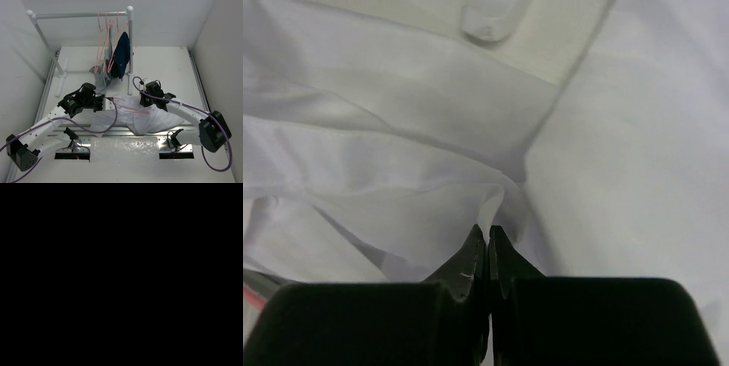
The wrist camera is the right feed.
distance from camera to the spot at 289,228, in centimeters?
19.8

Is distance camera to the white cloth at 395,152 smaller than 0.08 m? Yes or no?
No.

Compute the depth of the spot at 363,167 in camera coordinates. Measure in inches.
7.4

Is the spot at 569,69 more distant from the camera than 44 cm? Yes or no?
No.

